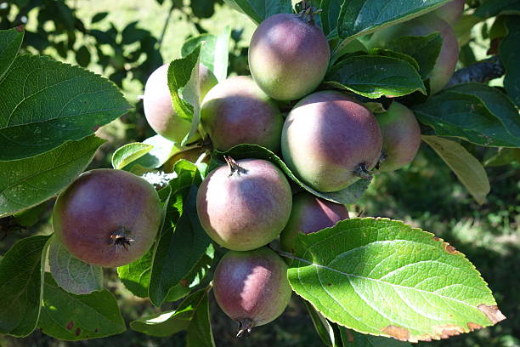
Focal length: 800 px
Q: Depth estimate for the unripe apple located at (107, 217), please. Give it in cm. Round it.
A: 34 cm.
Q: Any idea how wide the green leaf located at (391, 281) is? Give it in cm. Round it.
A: 5 cm.
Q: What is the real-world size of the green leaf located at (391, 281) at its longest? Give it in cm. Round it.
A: 9 cm.
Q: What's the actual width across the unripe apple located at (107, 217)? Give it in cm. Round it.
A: 5 cm.
